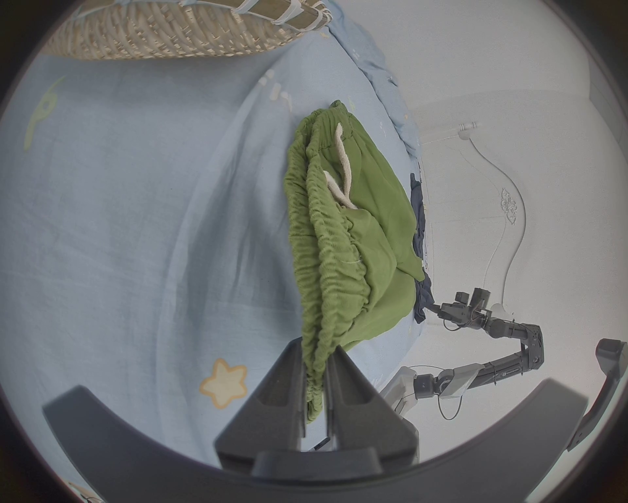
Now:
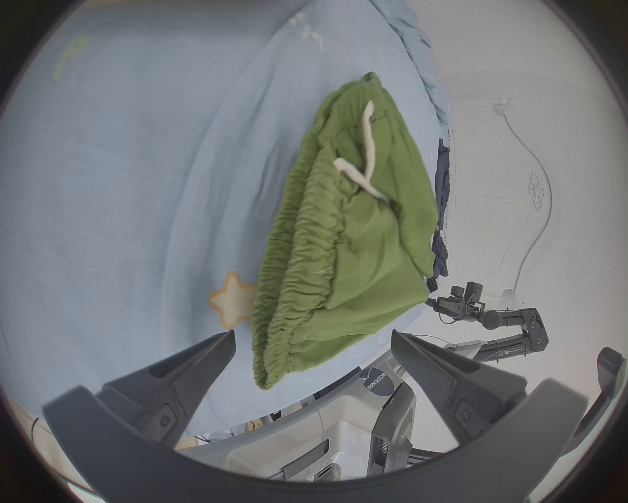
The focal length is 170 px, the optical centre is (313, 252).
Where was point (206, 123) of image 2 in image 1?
[178, 217]
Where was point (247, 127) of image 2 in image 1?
[220, 215]
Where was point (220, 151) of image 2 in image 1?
[195, 246]
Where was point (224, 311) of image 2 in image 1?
[216, 394]
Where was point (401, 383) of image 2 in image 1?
[401, 421]
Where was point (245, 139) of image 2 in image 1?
[219, 229]
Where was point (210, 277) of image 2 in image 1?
[198, 368]
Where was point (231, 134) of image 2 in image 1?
[204, 226]
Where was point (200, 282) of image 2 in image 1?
[189, 374]
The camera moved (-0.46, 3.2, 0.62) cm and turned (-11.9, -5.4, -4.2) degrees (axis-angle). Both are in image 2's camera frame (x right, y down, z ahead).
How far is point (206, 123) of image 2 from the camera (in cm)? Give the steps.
In image 1: (178, 217)
Lens distortion: too large to triangulate
Estimated depth ~ 7.1 cm
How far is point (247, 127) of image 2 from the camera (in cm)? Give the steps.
In image 1: (220, 215)
Lens distortion: too large to triangulate
Estimated depth ~ 8.8 cm
